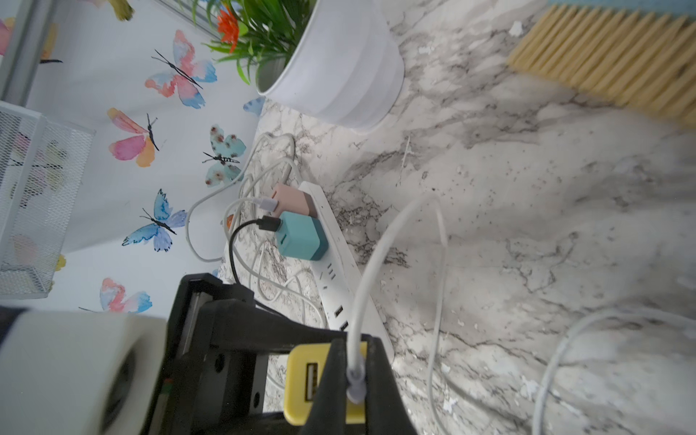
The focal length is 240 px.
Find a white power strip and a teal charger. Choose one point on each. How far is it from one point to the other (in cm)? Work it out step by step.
White power strip: at (337, 272), depth ≈ 23.5 cm
Teal charger: at (301, 237), depth ≈ 23.6 cm
Difference in the image plane ≈ 4.7 cm
Depth difference = 23.6 - 23.5 = 0.1 cm
Total distance = sqrt(difference in the image plane^2 + depth difference^2) = sqrt(4.7^2 + 0.1^2) = 4.7 cm
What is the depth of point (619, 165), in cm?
12.6
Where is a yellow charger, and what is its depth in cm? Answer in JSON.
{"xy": [308, 355], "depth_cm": 9.4}
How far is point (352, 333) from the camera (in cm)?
8.6
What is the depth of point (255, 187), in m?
0.543
